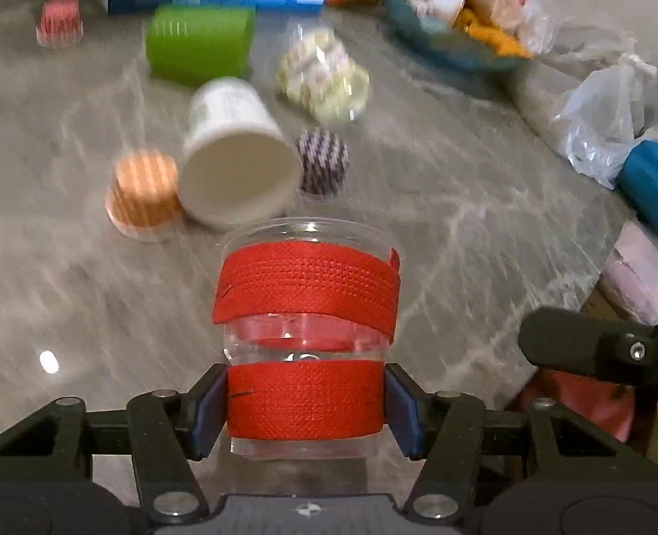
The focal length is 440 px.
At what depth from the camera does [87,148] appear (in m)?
0.257

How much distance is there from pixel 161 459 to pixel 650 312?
2.201 ft

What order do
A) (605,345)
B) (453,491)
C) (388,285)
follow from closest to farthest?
(453,491) < (605,345) < (388,285)

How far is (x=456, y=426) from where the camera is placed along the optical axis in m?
0.086

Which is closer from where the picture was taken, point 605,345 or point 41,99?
point 605,345

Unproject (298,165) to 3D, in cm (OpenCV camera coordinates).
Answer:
(-1.7, -5.7, 23.9)

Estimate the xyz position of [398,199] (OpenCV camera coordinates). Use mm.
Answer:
(55, -53, 338)

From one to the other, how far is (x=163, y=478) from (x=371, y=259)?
96mm

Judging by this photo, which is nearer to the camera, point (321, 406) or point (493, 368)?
point (321, 406)

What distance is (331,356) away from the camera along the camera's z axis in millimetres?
131

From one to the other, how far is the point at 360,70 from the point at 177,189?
0.198m

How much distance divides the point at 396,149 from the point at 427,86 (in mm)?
177

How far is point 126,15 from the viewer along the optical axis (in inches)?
15.12

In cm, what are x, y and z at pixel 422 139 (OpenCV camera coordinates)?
(9.3, -12.5, 41.3)

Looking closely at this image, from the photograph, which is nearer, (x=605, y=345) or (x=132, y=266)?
(x=605, y=345)

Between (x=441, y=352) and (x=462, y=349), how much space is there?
0.018 metres

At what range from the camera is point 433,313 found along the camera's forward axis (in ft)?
0.919

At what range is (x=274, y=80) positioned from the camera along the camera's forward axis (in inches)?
15.04

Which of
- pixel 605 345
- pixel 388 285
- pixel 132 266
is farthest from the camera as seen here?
pixel 132 266

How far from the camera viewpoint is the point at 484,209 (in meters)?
0.378

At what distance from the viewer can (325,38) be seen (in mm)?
326

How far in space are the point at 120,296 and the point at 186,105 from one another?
0.181 m

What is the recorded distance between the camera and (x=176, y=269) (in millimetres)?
231
